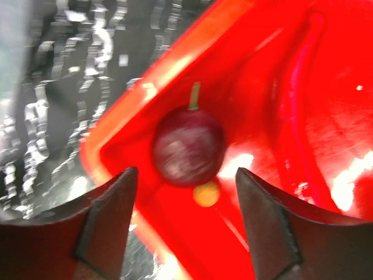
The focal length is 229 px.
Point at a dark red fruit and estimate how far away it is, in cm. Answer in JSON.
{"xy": [188, 145], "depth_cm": 14.9}
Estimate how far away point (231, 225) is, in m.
0.216
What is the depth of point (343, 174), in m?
0.172
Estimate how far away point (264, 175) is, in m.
0.192
